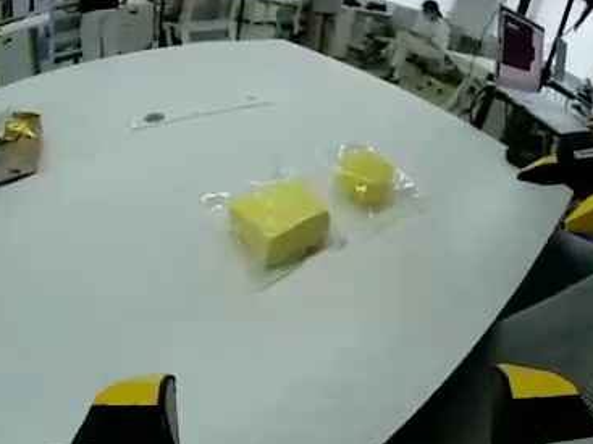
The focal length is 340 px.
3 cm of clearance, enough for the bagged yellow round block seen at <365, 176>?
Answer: no
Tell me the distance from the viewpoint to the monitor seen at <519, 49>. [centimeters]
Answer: 84.5 cm
